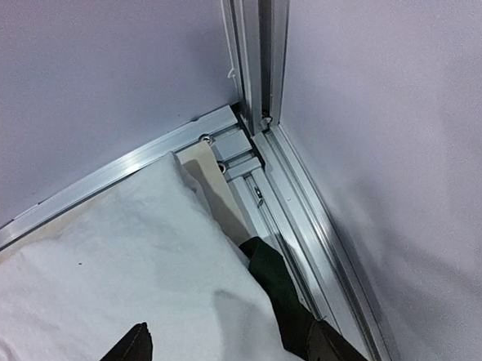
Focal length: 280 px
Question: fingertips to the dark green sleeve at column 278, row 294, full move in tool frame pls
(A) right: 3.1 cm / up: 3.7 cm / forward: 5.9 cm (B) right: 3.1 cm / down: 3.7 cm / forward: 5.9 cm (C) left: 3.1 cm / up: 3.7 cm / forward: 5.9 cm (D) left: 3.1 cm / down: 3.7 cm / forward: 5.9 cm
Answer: B

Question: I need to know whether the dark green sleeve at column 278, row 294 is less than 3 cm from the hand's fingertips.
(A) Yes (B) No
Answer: B

